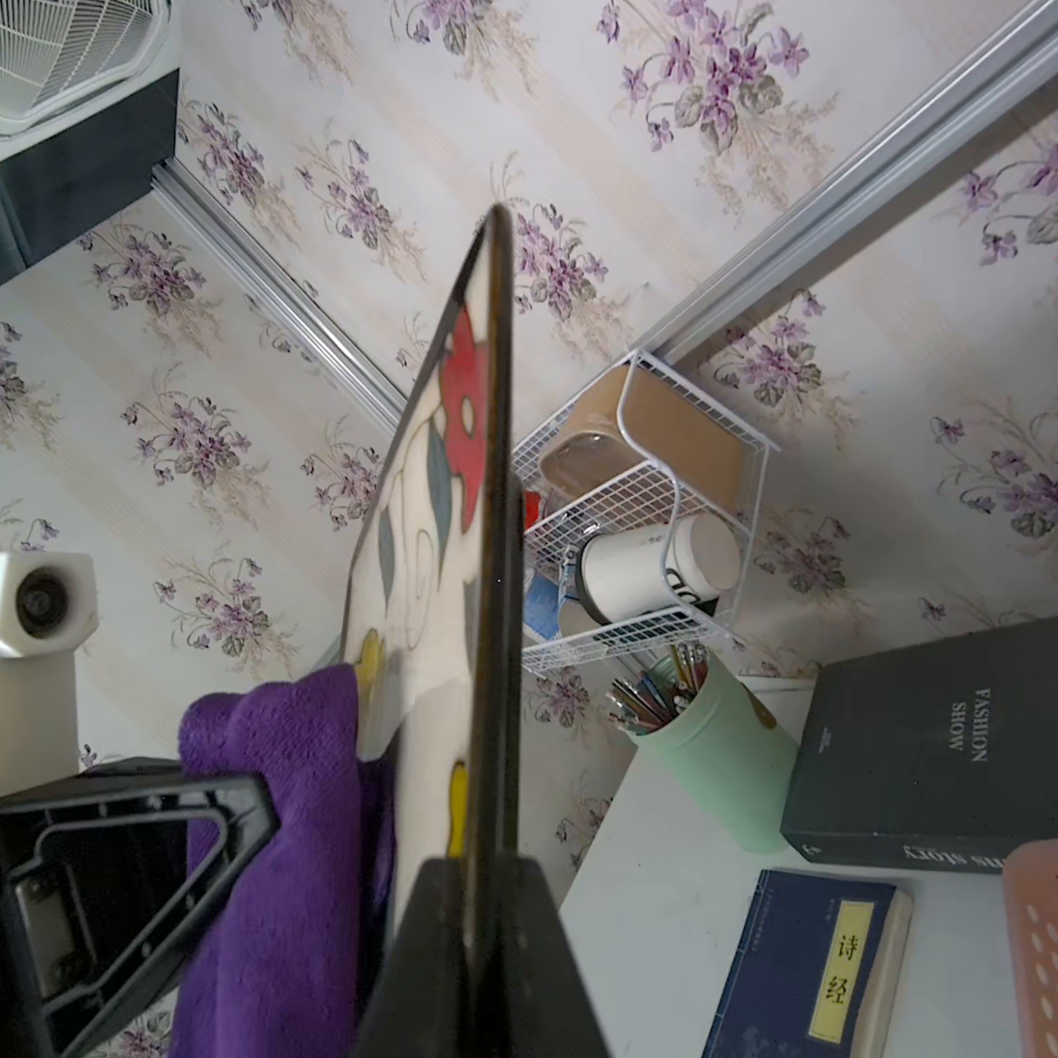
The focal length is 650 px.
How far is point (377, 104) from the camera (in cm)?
61.2
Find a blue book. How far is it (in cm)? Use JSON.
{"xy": [806, 1002], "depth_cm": 47.1}
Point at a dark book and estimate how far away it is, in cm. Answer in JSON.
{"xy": [986, 740], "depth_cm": 46.9}
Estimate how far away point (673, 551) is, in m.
0.512
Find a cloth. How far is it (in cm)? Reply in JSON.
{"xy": [283, 966], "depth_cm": 15.8}
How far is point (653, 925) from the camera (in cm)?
64.7
